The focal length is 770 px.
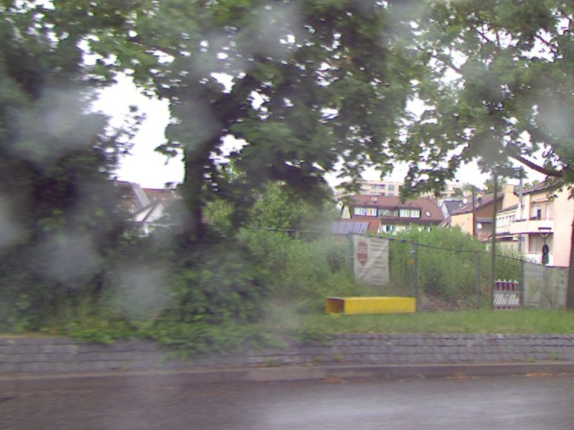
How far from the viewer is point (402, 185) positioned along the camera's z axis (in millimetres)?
14647

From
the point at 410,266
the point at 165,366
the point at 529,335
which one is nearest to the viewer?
the point at 165,366

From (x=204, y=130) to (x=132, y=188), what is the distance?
150 cm

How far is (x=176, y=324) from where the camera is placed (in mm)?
8334

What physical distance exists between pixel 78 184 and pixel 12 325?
66.1 inches

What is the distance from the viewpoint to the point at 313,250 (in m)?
20.3

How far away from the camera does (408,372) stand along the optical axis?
28.9 feet

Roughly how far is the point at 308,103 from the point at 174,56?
180 centimetres

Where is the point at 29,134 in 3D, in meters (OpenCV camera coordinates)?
(-2.68, -0.80, 8.12)

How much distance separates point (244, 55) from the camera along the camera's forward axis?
8.77 metres

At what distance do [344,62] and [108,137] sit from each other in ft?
10.9

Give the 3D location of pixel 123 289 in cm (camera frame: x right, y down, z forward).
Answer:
(-193, 85, 912)

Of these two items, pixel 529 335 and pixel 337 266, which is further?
pixel 337 266

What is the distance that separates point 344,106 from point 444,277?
55.9 ft

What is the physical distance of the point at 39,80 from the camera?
30.0 feet

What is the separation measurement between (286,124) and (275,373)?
2.53 m

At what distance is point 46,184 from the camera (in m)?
8.58

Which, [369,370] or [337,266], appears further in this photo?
[337,266]

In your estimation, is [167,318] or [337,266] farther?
[337,266]

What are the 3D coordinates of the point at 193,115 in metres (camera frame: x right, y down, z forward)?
(-1.05, -1.08, 8.72)

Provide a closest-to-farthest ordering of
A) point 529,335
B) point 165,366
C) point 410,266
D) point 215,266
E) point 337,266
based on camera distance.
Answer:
point 165,366, point 215,266, point 529,335, point 337,266, point 410,266

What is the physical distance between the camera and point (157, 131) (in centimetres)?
880

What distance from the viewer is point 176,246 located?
9644 millimetres
